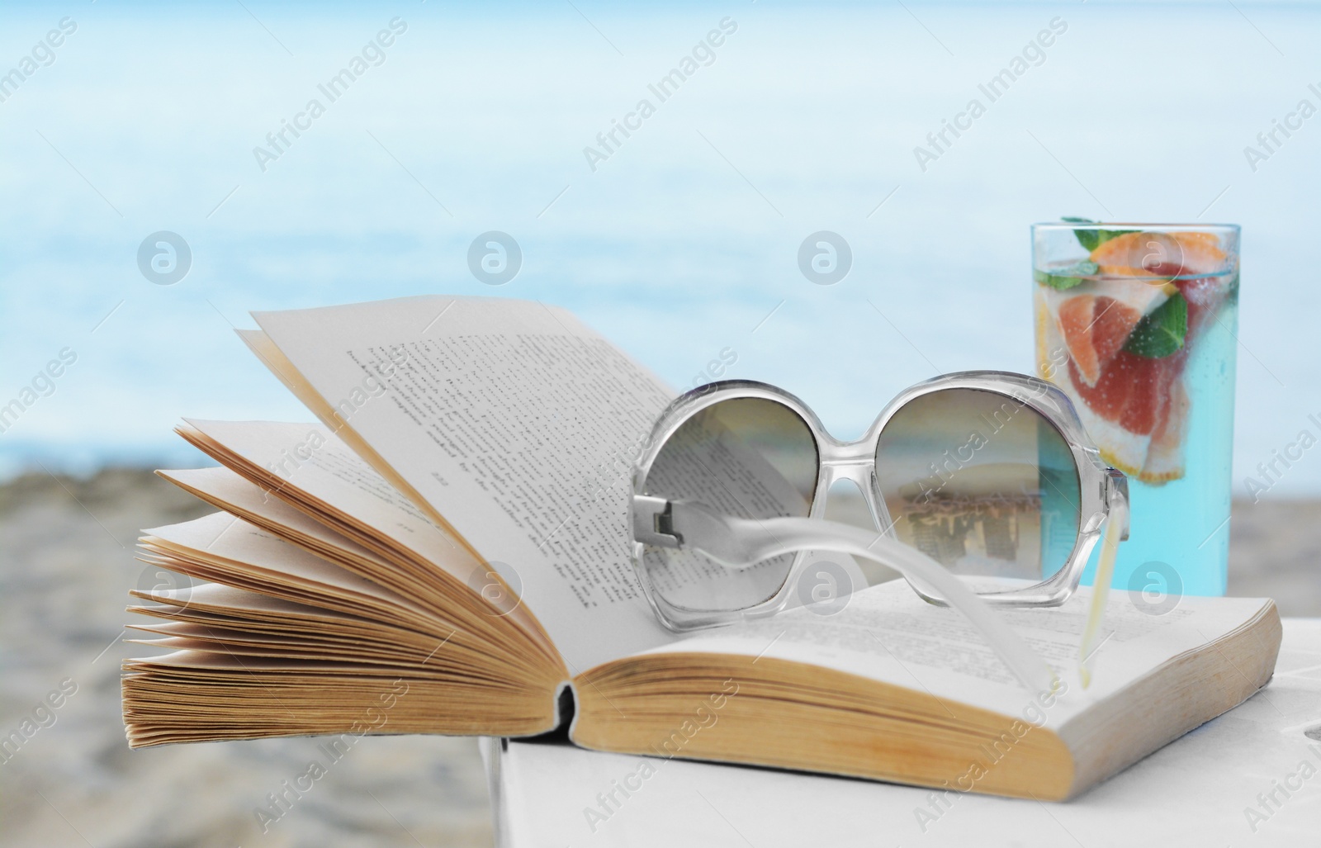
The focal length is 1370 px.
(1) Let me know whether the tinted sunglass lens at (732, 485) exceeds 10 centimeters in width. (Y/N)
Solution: N.
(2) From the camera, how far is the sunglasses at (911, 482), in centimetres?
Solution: 41.6 centimeters.
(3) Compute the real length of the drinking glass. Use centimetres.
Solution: 11.6 centimeters.
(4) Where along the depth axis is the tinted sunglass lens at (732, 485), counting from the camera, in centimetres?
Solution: 41.6 centimeters.
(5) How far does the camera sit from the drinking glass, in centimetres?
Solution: 42.0 centimeters.
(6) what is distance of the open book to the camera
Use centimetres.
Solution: 37.0 centimeters.
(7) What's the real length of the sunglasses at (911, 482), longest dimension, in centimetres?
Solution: 14.7 centimeters.
